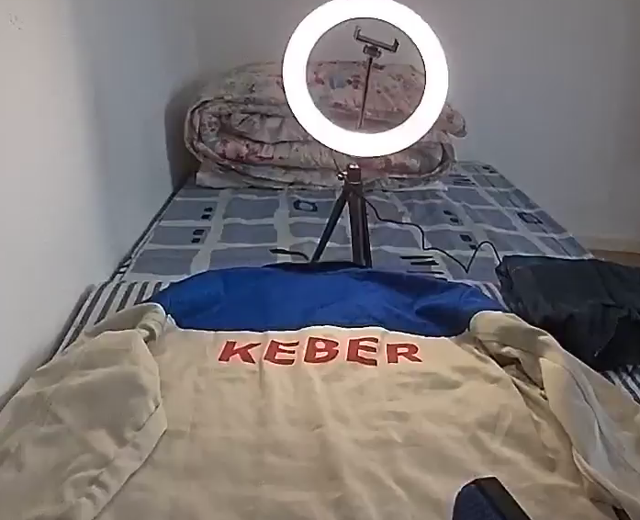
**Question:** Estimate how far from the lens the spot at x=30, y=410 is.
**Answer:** About 55.4 cm.

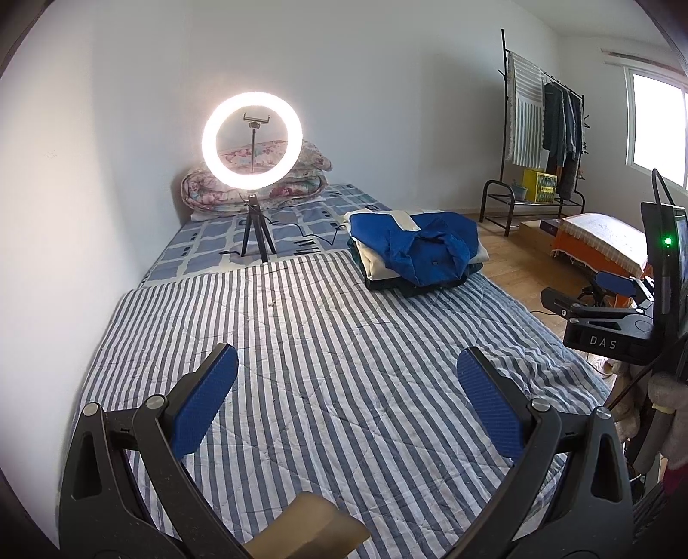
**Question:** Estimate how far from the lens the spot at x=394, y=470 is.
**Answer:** About 25.8 cm.

